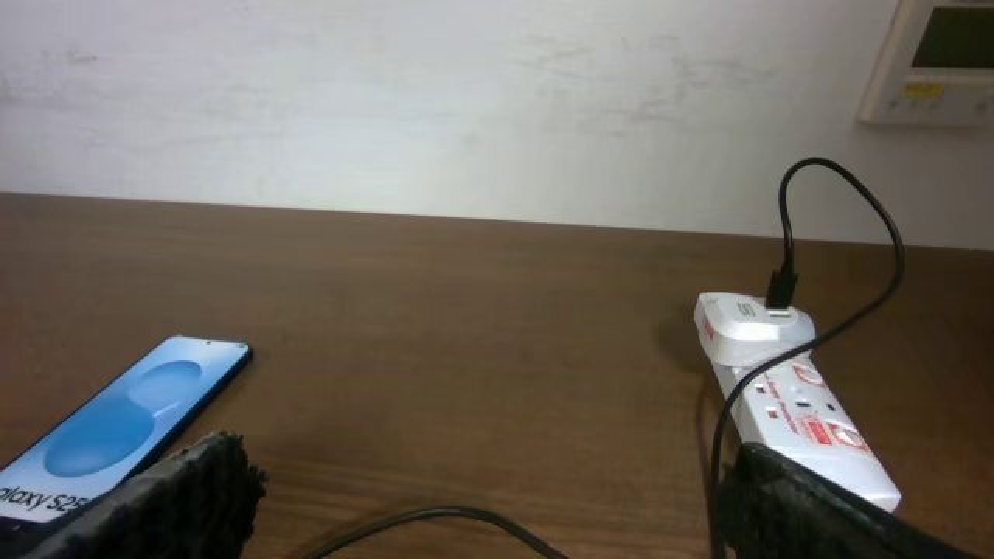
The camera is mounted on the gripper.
Prompt: L/R offset to the phone at x=115, y=435 from the tips?
Response: left 23.2 centimeters

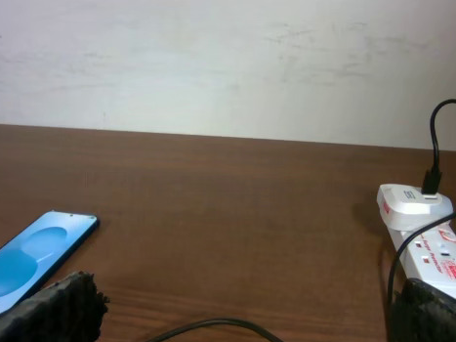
Prompt: L/R offset to the white adapter at x=435, y=260 from the tips?
Response: right 18.1 centimeters

